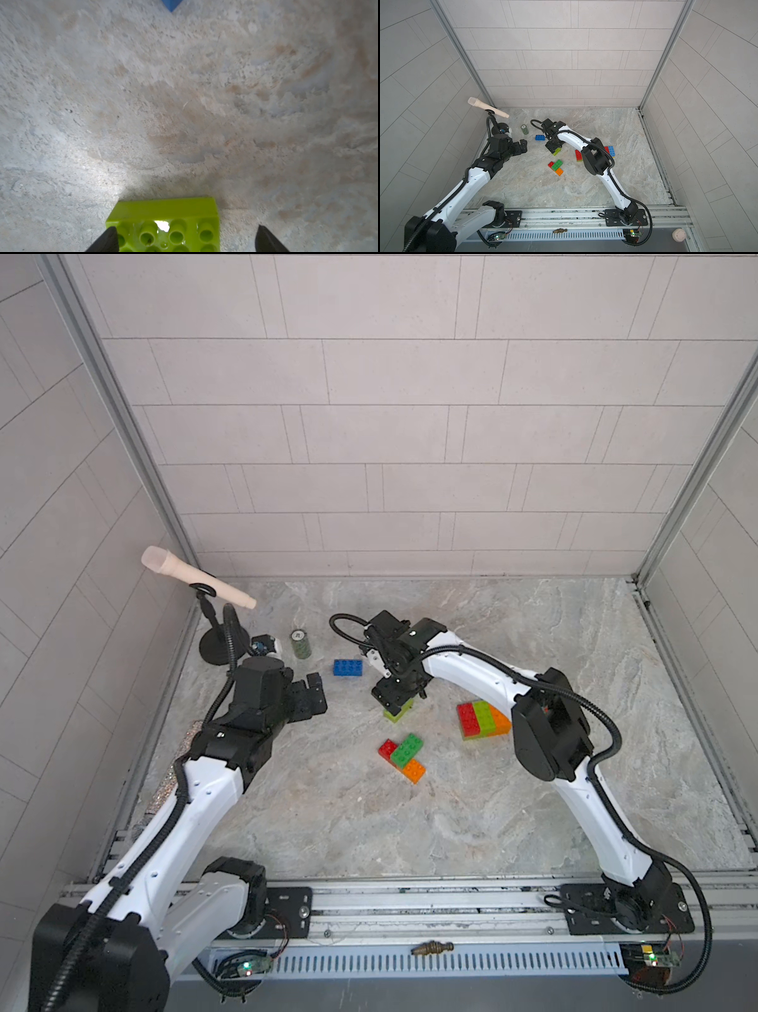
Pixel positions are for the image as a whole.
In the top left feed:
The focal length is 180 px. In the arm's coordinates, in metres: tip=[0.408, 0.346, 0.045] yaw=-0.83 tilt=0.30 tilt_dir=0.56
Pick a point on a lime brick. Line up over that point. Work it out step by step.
Lime brick: pixel (166, 239)
Going straight down, the gripper lands at: (184, 225)
Gap right in the picture: about -0.010 m
Gap up in the picture: about -0.008 m
Picture right, in the arm's axes = (cos(yaw), sin(yaw)) = (cos(-0.83), sin(-0.83)) = (0.675, -0.738)
Picture up, in the arm's axes = (-sin(yaw), cos(yaw)) = (0.738, 0.675)
Move = gap right * picture right + gap up * picture up = -0.010 * (0.675, -0.738) + (-0.008) * (0.738, 0.675) = (-0.013, 0.002) m
New position = tip + move = (0.408, 0.346) + (-0.013, 0.002) = (0.395, 0.348) m
Distance to move = sqrt((-0.013)^2 + 0.002^2) = 0.013 m
Lined up before the move (within 0.02 m)? 0.013 < 0.02, so yes
